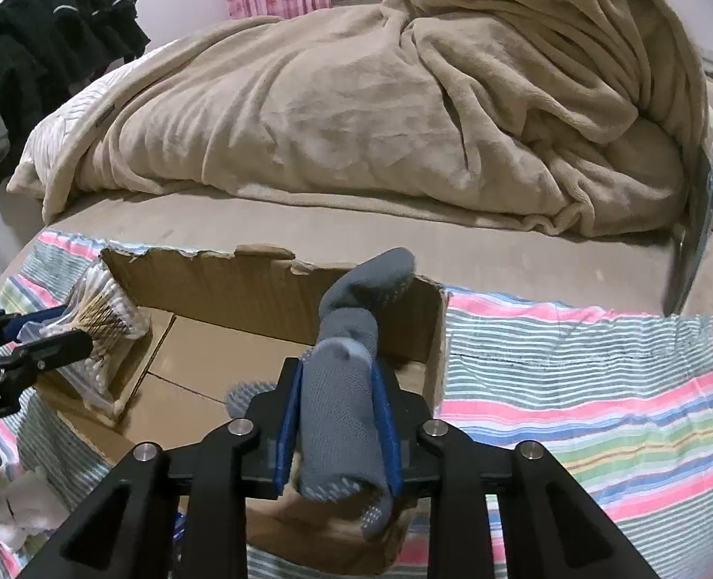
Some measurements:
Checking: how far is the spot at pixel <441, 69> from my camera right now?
Around 0.275 m.
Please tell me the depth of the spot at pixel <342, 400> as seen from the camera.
Around 0.099 m.
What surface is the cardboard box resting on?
It is resting on a striped cloth with pink, blue, green and white in it.
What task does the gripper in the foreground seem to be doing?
It seems to be moving a grey knit item into or out of an open cardboard box.
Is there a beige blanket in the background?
Yes, there is.
